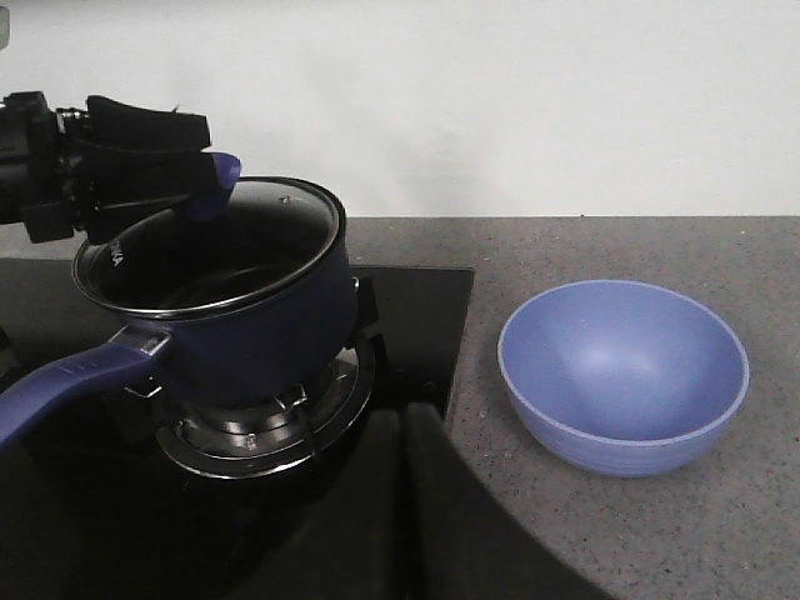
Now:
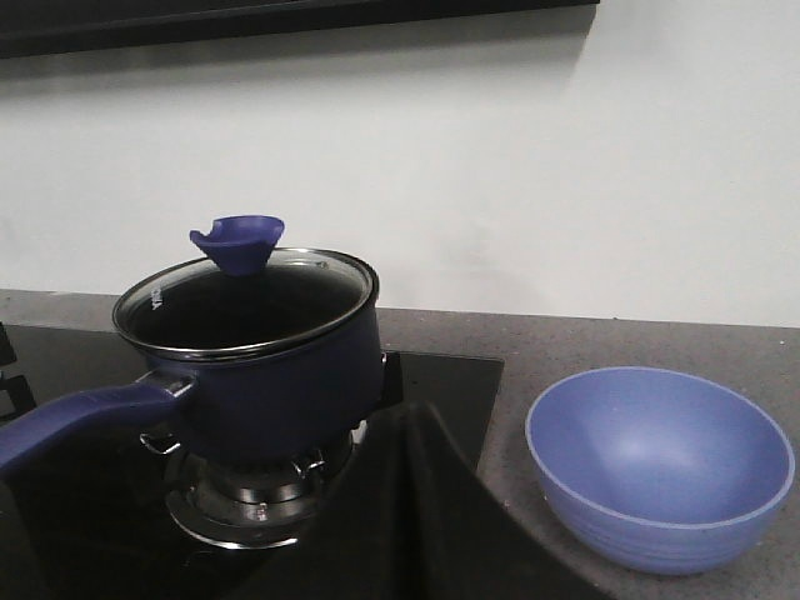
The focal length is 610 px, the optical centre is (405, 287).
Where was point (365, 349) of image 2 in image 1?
[338, 286]
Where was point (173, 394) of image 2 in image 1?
[148, 353]
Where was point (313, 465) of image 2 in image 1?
[296, 403]
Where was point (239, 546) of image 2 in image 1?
[232, 476]
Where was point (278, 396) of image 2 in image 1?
[255, 344]
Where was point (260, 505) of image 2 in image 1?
[249, 436]
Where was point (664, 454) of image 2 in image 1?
[628, 359]
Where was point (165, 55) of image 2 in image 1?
out of view
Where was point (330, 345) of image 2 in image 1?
[302, 290]
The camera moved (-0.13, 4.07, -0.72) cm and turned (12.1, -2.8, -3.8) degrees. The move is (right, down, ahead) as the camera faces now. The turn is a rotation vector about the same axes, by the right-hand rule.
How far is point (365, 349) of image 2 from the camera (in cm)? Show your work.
Match in image 1: (338, 286)
Lens distortion: small
Without the rotation = (338, 286) rotated by (-12.1, 2.8, 3.8) degrees = (363, 413)
Shift in y = 413 - 349 = 64 px
Pixels from centre = 413 - 287 = 126 px
Depth = (focal length · move down - pixels from centre · move ahead) / shift = (610 · 4.07 - 126 · (-0.72)) / 64 = (2482.7 - (-90.72)) / 64 = 2573.42 / 64 = 40.2 cm
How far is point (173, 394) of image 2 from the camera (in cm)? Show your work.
Match in image 1: (148, 353)
Lens distortion: small
Without the rotation = (148, 353) rotated by (-12.1, 2.8, 3.8) degrees = (164, 469)
Shift in y = 469 - 394 = 75 px
Pixels from centre = 469 - 287 = 182 px
Depth = (focal length · move down - pixels from centre · move ahead) / shift = (610 · 4.07 - 182 · (-0.72)) / 75 = (2482.7 - (-131.04)) / 75 = 2613.74 / 75 = 34.8 cm
